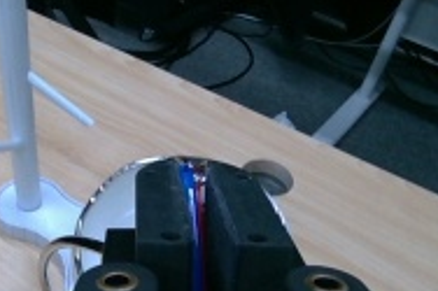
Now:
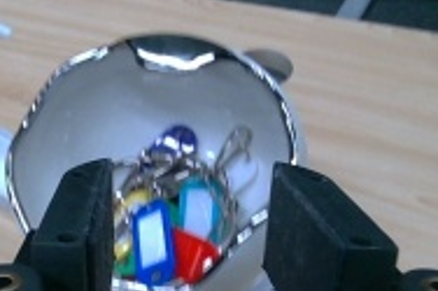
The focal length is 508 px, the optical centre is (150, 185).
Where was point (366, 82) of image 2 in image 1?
[348, 210]
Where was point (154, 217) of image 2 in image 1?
hidden
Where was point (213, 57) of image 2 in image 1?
hidden
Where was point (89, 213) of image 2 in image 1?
on the gripper
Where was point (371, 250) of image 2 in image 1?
on the gripper
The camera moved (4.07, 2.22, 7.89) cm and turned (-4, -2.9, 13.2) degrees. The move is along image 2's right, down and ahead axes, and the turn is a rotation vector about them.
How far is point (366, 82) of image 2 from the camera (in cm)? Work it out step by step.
Same point in image 1: (348, 210)
Lens distortion: small
Corrected for the turn = (348, 210) rotated by (4, 2.9, -13.2) degrees = (375, 125)
Shift in y = 125 - 82 = 43 px
Pixels from centre = 125 - 185 = -60 px
Depth = (focal length × move down - pixels from centre × move ahead) / shift = (508 × 2.22 - (-60) × 7.89) / 43 = (1127.76 - (-473.4)) / 43 = 1601.16 / 43 = 37.2 cm
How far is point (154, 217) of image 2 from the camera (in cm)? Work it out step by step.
Same point in image 1: hidden, so can't triangulate
Depth ≈ 25.1 cm
